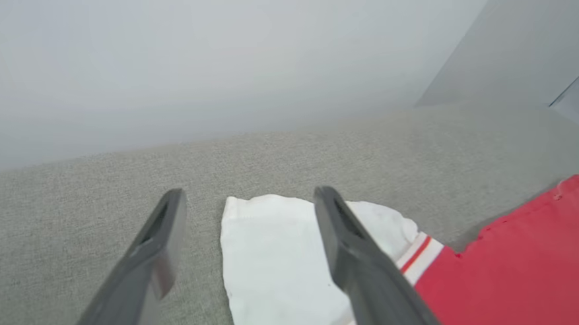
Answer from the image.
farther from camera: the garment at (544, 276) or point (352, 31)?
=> point (352, 31)
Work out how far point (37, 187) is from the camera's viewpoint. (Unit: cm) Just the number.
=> 24.8
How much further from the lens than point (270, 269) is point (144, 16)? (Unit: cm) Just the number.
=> 8.5
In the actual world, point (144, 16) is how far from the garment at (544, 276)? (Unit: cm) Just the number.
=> 47.0
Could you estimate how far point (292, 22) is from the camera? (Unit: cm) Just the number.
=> 43.1
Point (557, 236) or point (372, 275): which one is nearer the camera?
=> point (372, 275)
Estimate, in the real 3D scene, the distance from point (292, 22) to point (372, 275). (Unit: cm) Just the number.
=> 41.7
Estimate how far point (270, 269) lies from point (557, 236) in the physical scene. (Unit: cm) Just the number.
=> 31.4
